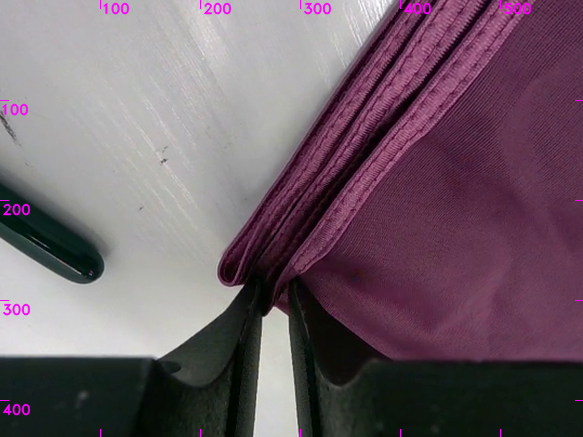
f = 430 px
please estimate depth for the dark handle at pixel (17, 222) Somewhere near 13.2 cm.
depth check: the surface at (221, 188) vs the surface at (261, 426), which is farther Farther: the surface at (261, 426)
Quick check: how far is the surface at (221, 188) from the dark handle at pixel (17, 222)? Approximately 6.6 cm.
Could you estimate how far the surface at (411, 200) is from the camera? I'd say 12.8 cm.
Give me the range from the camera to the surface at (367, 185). Close to 12.3 cm.
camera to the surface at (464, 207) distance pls Around 13.1 cm.
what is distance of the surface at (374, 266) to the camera 14.2 cm or so.
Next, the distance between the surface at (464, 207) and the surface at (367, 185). roughly 3.2 cm
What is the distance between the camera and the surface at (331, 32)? Depth: 9.9 cm.
